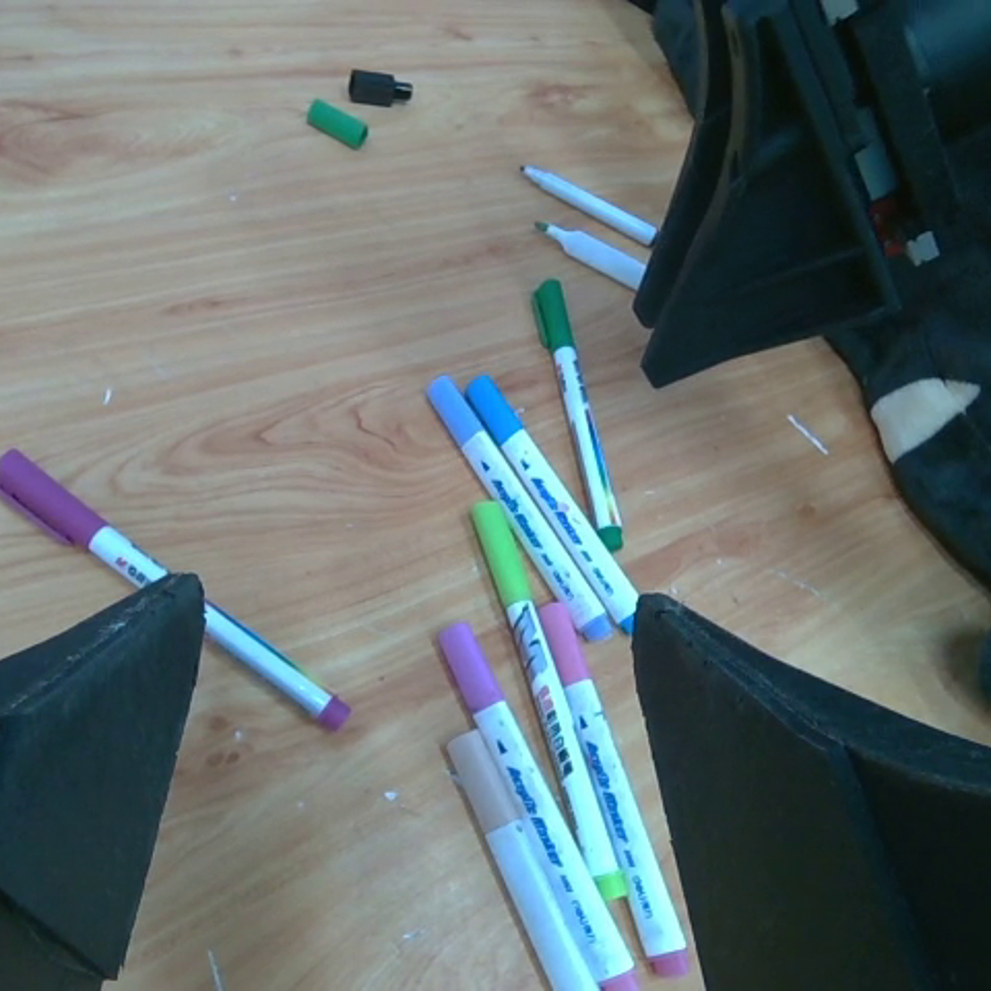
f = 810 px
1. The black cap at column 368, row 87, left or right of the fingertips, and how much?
Left: 3.4 centimetres.
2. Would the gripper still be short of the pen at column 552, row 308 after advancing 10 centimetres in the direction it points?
Yes.
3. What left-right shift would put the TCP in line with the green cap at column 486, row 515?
Right: 2.3 centimetres.
